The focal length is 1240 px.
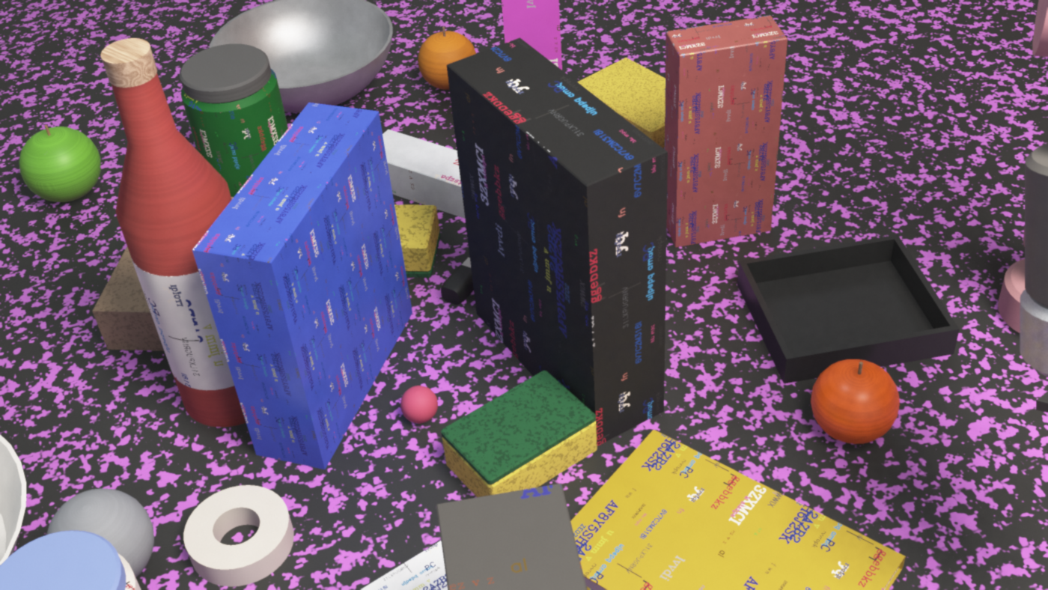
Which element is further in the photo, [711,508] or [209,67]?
[209,67]

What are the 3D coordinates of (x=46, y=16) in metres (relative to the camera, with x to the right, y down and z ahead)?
(-0.557, -0.325, 1.447)

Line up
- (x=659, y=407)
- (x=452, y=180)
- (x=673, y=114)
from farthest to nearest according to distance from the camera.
1. (x=452, y=180)
2. (x=673, y=114)
3. (x=659, y=407)

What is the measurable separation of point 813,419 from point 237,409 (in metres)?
0.42

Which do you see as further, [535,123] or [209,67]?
[209,67]

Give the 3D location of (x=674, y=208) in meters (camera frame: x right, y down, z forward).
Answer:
(0.126, -0.072, 1.038)

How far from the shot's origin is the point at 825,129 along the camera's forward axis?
3.851 ft

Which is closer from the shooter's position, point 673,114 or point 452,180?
point 673,114

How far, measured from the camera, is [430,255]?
1041mm

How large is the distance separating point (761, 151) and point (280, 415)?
438 millimetres

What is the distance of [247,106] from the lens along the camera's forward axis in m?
1.03

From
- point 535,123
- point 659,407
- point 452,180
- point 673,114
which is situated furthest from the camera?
point 452,180

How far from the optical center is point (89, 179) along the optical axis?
114.4 centimetres

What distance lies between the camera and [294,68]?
4.305 feet

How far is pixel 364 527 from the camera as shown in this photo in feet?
2.81

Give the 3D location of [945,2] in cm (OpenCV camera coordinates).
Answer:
(45.5, -31.5, 133.7)

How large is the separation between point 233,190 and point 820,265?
504 millimetres

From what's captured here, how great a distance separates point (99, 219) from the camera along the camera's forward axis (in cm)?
114.2

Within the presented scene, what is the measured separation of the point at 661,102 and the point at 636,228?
0.40m

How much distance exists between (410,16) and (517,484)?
27.86 inches

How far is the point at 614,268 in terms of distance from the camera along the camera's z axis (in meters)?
0.80

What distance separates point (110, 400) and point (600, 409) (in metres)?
0.39

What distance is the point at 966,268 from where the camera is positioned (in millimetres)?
1015
